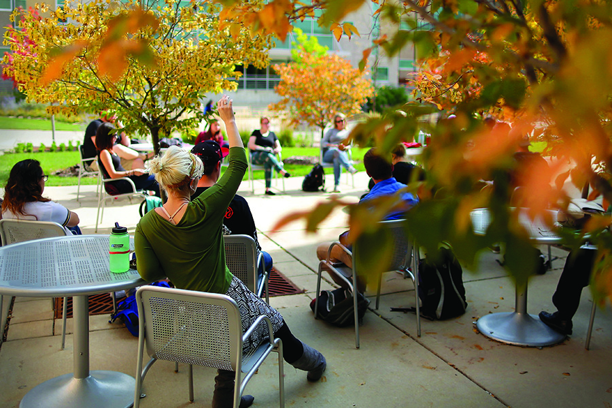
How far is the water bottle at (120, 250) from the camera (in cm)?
287.9
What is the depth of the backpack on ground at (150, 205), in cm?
615.2
